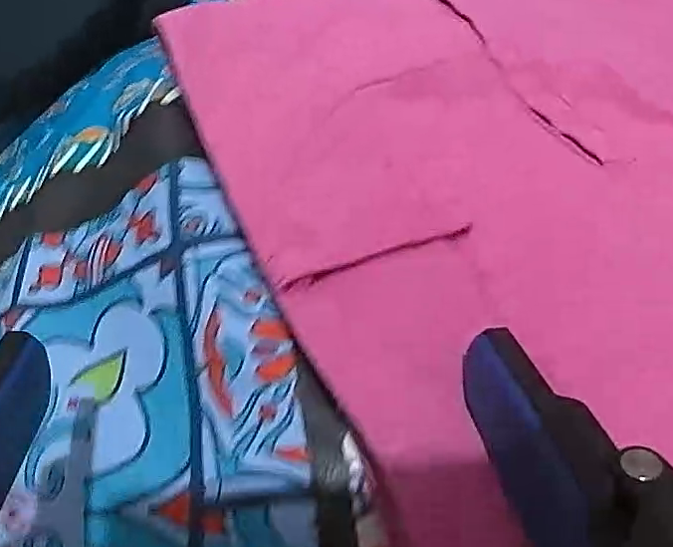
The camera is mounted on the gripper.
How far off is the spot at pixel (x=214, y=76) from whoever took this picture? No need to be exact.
Its depth is about 0.17 m.
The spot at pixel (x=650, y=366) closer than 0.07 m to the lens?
no
